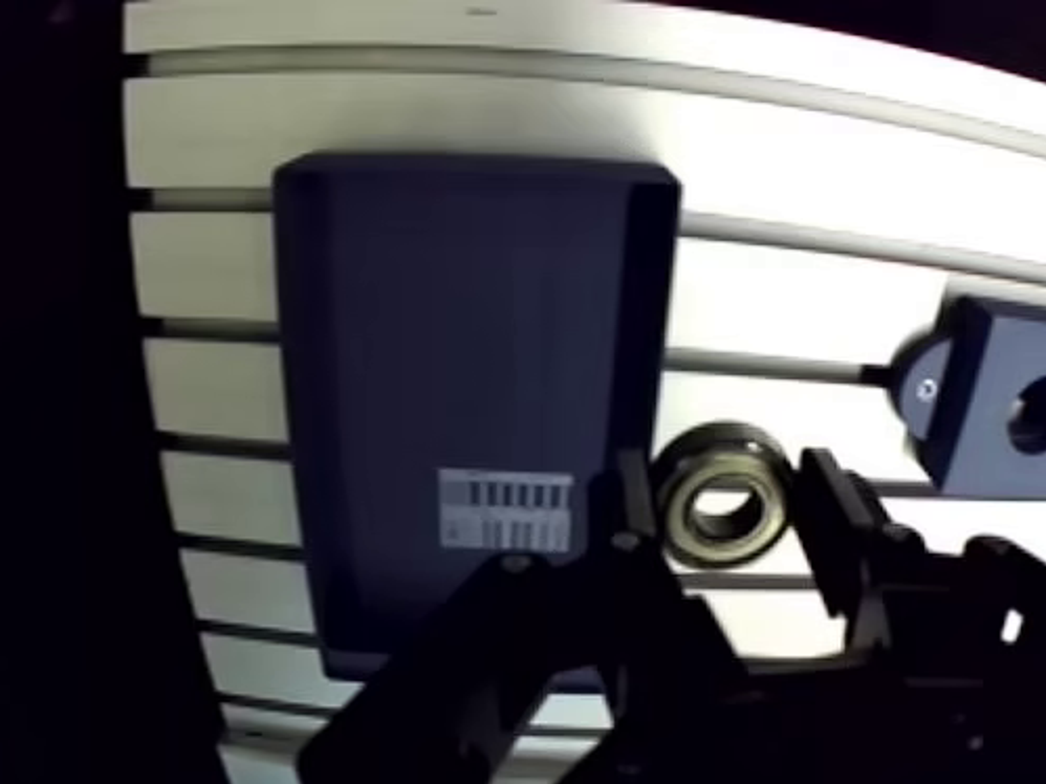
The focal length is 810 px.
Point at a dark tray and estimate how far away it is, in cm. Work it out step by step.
Position in the image: (466, 378)
Opposite edges: (288, 416), (655, 416)
Apparent size = 655 - 288 = 367 px
Real size ≈ 12.6 cm
Depth = focal length · real size / apparent size = 810 · 12.6 / 367 = 27.8 cm
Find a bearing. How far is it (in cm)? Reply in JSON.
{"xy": [690, 487], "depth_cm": 17.3}
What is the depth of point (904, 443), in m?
0.309
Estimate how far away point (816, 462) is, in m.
0.165
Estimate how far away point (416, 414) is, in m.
0.290
